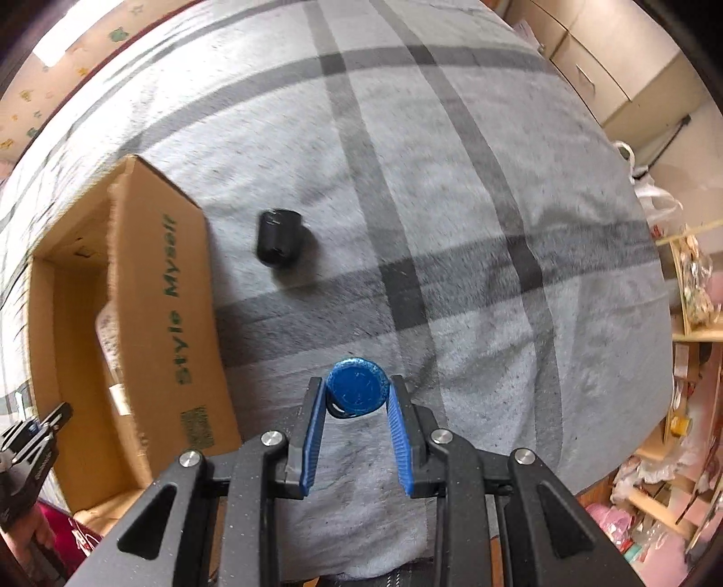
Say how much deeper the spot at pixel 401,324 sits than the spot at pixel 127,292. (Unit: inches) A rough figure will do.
around 4 inches
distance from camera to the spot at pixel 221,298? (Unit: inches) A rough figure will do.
around 9 inches
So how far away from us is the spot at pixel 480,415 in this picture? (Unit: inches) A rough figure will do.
around 8 inches
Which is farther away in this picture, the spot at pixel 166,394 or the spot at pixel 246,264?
the spot at pixel 246,264
